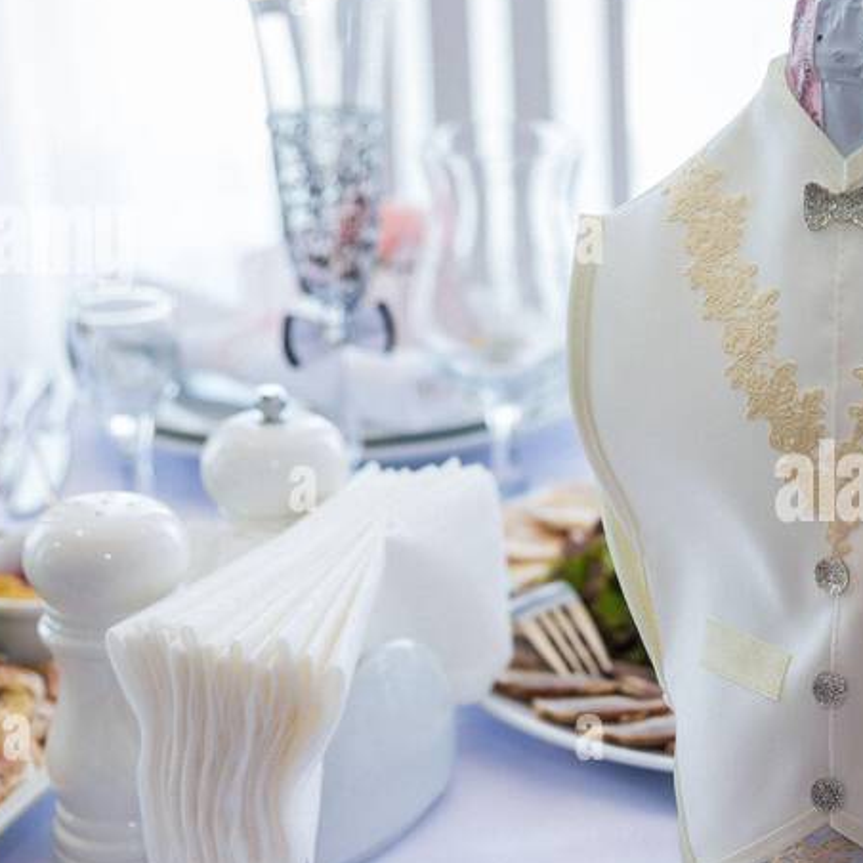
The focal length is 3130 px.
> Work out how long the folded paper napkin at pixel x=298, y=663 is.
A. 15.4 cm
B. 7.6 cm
A
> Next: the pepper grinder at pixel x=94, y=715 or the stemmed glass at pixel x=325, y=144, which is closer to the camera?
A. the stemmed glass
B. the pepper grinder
B
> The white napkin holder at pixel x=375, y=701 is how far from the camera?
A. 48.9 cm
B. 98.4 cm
B
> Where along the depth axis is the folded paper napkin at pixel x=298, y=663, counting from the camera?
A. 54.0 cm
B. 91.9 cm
B
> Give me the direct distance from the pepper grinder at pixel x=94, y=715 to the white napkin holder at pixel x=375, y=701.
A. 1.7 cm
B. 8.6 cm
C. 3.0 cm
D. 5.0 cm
B
